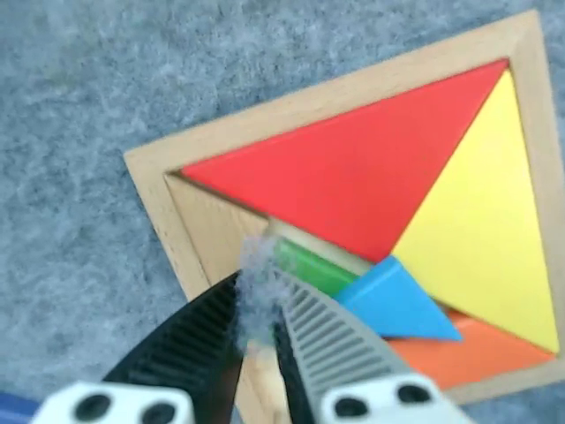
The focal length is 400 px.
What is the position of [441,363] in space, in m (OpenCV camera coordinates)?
(0.053, 0.050, 0.133)

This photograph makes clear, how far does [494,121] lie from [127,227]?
11.5 centimetres

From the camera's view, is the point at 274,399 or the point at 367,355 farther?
the point at 274,399

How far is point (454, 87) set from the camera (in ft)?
0.36

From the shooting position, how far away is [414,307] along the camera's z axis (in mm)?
121

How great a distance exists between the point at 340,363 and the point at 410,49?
88mm

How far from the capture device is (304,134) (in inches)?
4.44

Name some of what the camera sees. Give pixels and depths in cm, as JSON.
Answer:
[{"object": "small blue triangle", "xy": [397, 304], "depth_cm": 12.0}, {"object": "large red triangle", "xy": [353, 177], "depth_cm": 11.6}]

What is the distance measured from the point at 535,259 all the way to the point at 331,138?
7.3 cm

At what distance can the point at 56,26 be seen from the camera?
11.4 cm

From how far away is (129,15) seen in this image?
0.11m

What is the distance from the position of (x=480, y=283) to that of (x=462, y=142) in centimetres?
4.5

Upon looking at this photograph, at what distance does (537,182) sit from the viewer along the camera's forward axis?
116 millimetres

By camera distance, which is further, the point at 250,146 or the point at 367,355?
the point at 250,146

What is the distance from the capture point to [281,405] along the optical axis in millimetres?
148

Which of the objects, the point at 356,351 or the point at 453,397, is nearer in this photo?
the point at 356,351

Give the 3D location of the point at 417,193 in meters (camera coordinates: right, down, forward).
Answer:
(0.040, -0.006, 0.117)

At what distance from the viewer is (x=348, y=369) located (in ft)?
0.27
